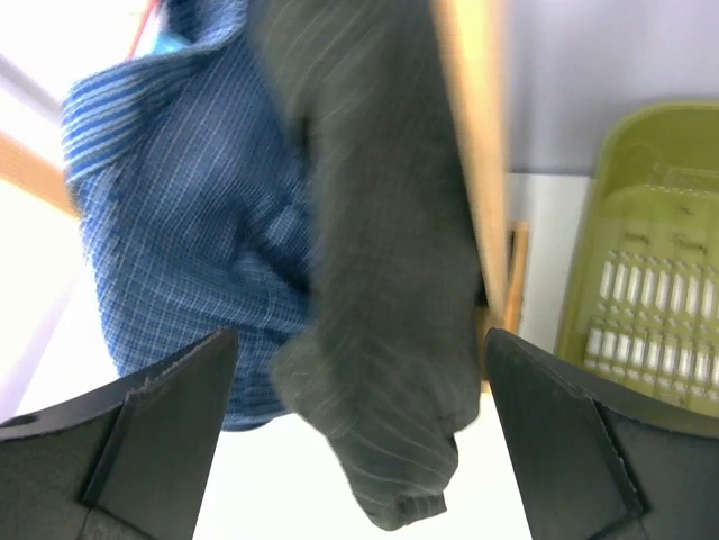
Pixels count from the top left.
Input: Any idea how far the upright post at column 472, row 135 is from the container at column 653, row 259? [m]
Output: Approximately 0.465 m.
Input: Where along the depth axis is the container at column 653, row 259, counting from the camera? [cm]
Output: Its depth is about 55.5 cm.
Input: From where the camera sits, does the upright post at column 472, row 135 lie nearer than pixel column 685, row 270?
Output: yes
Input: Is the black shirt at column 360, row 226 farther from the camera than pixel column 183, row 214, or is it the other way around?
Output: Pixel column 183, row 214 is the farther one.
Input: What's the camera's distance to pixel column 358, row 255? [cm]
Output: 19.5 cm or so.
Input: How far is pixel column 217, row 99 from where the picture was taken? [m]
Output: 0.268 m.
